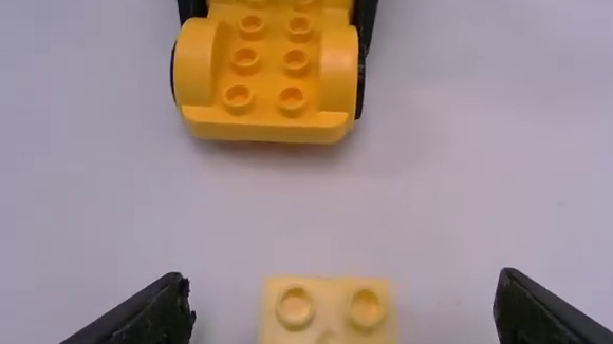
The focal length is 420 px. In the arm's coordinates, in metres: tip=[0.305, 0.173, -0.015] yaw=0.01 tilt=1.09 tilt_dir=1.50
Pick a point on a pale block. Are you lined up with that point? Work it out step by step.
Pale block: pixel (329, 333)
Going straight down, the gripper lands at: (339, 300)
Offset right in the image ≈ -0.003 m
Offset up in the image ≈ -0.007 m
Image right, in the arm's axes = (cos(yaw), sin(yaw)) = (cos(0.01), sin(0.01)) = (1.000, 0.010)
Image up, in the arm's axes = (-sin(yaw), cos(yaw)) = (-0.010, 1.000)
Move = offset right × image right + offset up × image up = -0.003 × (1.000, 0.010) + (-0.007) × (-0.010, 1.000) = (-0.003, -0.007) m
New position = tip + move = (0.305, 0.173) + (-0.003, -0.007) = (0.302, 0.166) m
Length of the move = √((-0.003)² + (-0.007)²) = 0.008 m
Lined up (within 0.02 m)? 0.008 < 0.02, so yes
